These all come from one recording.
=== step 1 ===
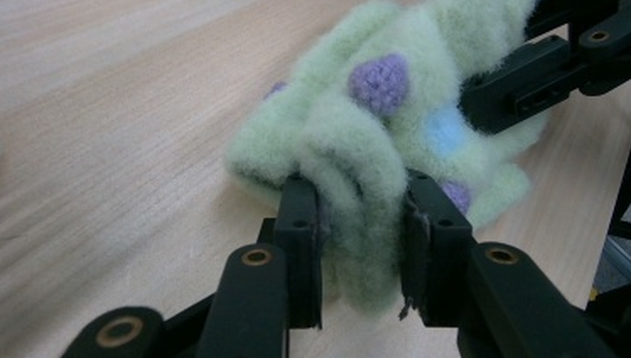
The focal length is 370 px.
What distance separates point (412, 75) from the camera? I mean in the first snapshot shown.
I'd say 99 millimetres.
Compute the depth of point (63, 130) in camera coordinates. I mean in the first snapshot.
108 millimetres or so.
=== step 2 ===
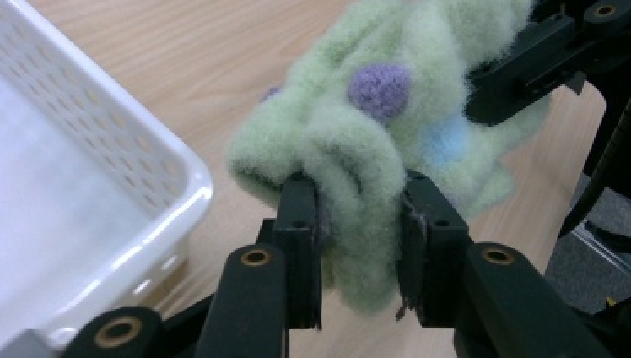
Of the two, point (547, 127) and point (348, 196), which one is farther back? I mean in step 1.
That would be point (547, 127).
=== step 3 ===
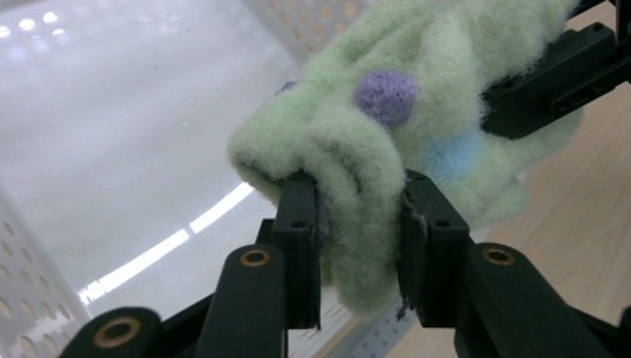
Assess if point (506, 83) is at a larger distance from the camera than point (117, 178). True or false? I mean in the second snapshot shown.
false
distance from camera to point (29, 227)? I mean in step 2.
That's 184 millimetres.
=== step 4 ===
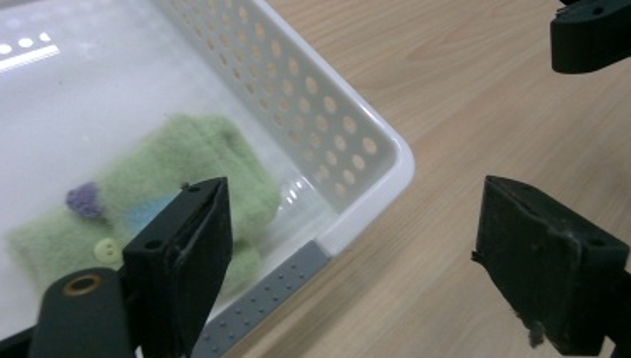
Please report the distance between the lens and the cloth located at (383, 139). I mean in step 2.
I'd say 85 millimetres.
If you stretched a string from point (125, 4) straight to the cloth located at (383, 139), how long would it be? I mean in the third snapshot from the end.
It comes to 278 millimetres.
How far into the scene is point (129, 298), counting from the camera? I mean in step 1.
It's roughly 97 millimetres from the lens.
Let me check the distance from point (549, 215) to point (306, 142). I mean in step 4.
Somewhere around 162 millimetres.
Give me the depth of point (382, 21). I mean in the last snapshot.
Estimated at 341 millimetres.
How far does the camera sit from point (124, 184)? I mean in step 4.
Somewhere near 163 millimetres.
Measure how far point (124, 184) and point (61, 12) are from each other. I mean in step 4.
Straight line: 187 millimetres.
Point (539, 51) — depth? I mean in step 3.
Maybe 96 millimetres.
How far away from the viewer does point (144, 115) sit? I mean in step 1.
Its depth is about 118 millimetres.
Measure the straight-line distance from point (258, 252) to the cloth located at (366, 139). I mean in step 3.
Approximately 35 millimetres.
